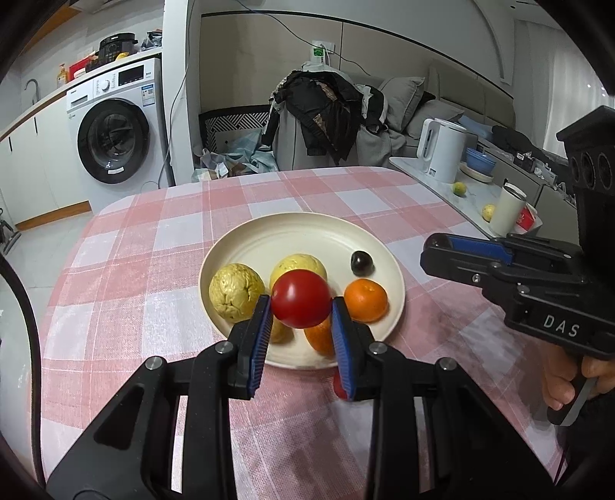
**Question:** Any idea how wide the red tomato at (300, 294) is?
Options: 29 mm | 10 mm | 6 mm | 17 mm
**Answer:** 29 mm

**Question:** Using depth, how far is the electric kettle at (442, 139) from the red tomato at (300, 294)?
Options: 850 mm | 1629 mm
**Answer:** 850 mm

